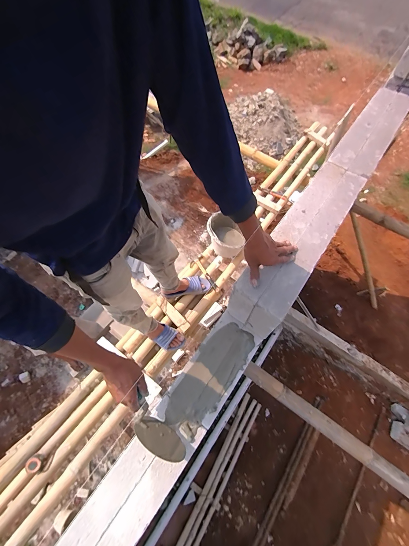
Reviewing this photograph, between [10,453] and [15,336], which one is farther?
[10,453]

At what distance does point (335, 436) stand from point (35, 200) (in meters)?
1.602

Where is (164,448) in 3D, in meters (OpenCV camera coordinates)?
(-0.095, 0.416, 0.572)

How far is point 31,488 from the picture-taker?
108.0 centimetres

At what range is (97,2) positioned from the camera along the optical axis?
19.3 centimetres

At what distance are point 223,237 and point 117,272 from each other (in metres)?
0.982

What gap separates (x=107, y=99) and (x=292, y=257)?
0.543 m

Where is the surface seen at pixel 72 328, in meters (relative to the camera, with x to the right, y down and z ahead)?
(-0.259, 0.110, 0.475)

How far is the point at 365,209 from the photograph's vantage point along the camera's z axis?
1947 millimetres

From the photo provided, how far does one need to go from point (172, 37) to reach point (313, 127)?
248.1 centimetres

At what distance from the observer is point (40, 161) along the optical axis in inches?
9.11

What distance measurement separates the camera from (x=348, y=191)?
0.766m

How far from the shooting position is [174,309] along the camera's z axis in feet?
4.447

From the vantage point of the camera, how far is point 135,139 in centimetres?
34.2

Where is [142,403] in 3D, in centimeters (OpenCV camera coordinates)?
(-15.4, 32.1, 59.6)

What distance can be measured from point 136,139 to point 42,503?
4.767 feet

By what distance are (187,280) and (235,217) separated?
3.158 feet

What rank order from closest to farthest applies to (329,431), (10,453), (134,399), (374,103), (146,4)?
1. (146,4)
2. (134,399)
3. (374,103)
4. (329,431)
5. (10,453)

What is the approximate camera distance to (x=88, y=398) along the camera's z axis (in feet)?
4.136

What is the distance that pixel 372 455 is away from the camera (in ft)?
3.950

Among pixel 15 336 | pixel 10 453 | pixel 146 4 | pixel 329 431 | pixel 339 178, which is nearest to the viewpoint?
pixel 146 4

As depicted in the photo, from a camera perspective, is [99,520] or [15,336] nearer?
[15,336]

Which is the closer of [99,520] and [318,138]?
[99,520]
